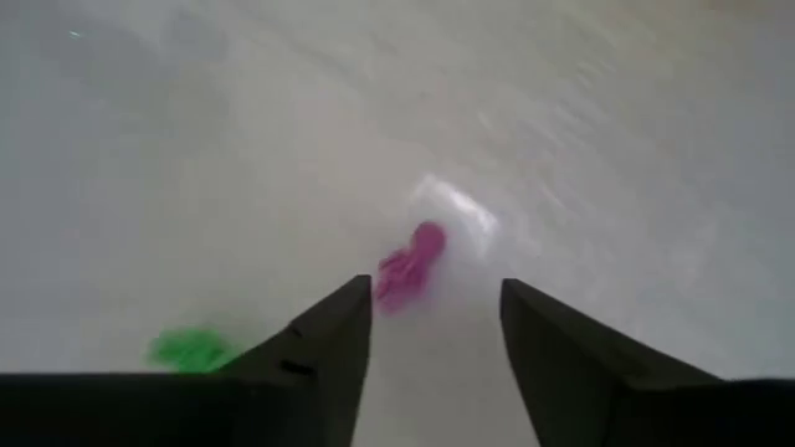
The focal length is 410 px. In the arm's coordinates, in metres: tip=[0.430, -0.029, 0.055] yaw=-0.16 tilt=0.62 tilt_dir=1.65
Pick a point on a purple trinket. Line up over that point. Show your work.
Purple trinket: at (410, 268)
Spot straight below the gripper: (447, 302)
Error right in the image ≈ -0.013 m
Error up in the image ≈ 0.013 m
Image right, in the arm's axes = (cos(yaw), sin(yaw)) = (cos(-0.16), sin(-0.16)) = (0.987, -0.159)
Image up, in the arm's axes = (-sin(yaw), cos(yaw)) = (0.159, 0.987)
Move = error right · image right + error up · image up = -0.013 · (0.987, -0.159) + 0.013 · (0.159, 0.987) = (-0.011, 0.015) m
Target = tip + move = (0.430, -0.029) + (-0.011, 0.015) = (0.419, -0.014) m
Length of the move = √((-0.011)² + 0.015²) = 0.019 m
Already lined up (within 0.02 m)? 0.019 < 0.02, so yes
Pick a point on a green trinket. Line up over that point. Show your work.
Green trinket: at (188, 348)
Spot straight below the gripper: (447, 302)
Error right in the image ≈ -0.093 m
Error up in the image ≈ -0.016 m
Image right, in the arm's axes = (cos(yaw), sin(yaw)) = (cos(-0.16), sin(-0.16)) = (0.987, -0.159)
Image up, in the arm's axes = (-sin(yaw), cos(yaw)) = (0.159, 0.987)
Move = error right · image right + error up · image up = -0.093 · (0.987, -0.159) + (-0.016) · (0.159, 0.987) = (-0.094, -0.001) m
Target = tip + move = (0.430, -0.029) + (-0.094, -0.001) = (0.336, -0.030) m
Length of the move = √((-0.094)² + (-0.001)²) = 0.094 m
Already lined up (within 0.02 m)? 0.094 ≥ 0.02, so no
